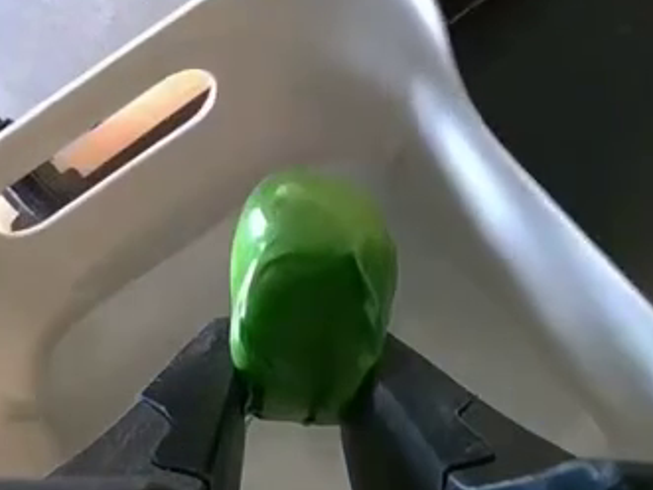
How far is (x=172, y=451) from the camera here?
6.1 cm

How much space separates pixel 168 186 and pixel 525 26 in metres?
0.118

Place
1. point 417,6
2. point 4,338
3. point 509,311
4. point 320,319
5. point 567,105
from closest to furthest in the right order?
point 320,319 < point 417,6 < point 4,338 < point 509,311 < point 567,105

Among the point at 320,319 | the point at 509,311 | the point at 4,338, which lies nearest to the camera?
the point at 320,319

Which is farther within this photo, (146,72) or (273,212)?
(146,72)

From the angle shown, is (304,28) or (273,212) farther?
(304,28)

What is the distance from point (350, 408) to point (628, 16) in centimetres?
16.4

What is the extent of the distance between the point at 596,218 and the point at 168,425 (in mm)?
146

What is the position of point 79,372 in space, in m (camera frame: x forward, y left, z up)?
(0.168, 0.068, -0.035)

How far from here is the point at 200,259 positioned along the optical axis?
6.96 inches

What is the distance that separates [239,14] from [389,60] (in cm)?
3.3

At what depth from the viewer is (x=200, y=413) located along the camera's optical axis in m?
0.069

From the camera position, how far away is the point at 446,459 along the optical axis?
65mm

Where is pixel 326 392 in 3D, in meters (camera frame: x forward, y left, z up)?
(0.086, 0.000, -0.019)

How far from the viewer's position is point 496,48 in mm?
198

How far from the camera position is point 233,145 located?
0.154m

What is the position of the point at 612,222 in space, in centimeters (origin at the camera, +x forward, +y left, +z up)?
(18.0, -7.4, 0.6)

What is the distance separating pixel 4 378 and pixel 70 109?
7.1cm

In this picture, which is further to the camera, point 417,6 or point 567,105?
point 567,105

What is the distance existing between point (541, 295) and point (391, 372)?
7.7 centimetres

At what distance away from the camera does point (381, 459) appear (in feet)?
0.263

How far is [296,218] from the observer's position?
0.080 m

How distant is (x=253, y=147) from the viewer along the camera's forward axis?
0.519 ft
